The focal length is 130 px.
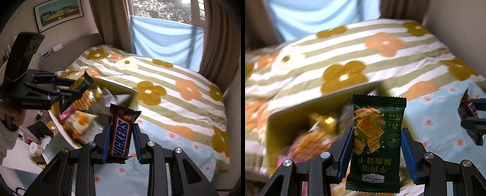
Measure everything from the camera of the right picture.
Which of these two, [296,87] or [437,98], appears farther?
[296,87]

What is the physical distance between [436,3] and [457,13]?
1.069ft

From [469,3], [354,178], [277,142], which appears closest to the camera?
[354,178]

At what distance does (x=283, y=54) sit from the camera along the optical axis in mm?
911

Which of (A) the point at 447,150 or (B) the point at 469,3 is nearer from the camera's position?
(A) the point at 447,150

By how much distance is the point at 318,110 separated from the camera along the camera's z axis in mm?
310

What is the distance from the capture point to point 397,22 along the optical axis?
1168 millimetres

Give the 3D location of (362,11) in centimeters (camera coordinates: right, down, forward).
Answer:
(-5.8, -99.9, 127.8)

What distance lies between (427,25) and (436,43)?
19.33 inches

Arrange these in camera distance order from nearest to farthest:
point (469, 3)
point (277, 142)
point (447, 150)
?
point (277, 142) < point (447, 150) < point (469, 3)

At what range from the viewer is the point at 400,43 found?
3.230 ft

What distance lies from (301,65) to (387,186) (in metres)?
0.96

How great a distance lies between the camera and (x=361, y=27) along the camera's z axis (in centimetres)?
108.2

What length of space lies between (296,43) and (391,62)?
2.756 ft

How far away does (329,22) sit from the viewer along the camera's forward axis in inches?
49.11

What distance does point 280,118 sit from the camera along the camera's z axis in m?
0.28

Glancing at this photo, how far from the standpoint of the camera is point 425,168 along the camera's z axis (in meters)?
0.07

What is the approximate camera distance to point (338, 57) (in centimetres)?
89.5

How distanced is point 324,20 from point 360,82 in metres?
0.98

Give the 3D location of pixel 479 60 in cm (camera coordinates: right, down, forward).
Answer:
(93.4, -31.5, 74.1)

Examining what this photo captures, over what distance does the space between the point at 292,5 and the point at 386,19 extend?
103.6cm

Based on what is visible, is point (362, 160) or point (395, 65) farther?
point (395, 65)

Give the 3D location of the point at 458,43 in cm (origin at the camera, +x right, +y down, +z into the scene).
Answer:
(86.4, -52.5, 91.6)
